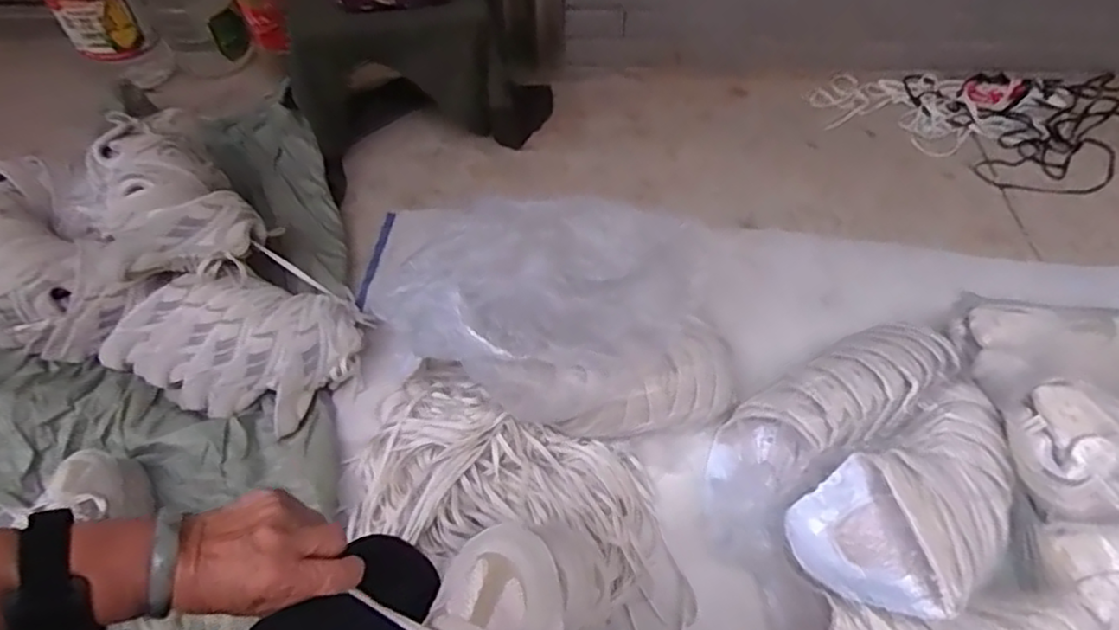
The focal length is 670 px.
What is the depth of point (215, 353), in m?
0.926
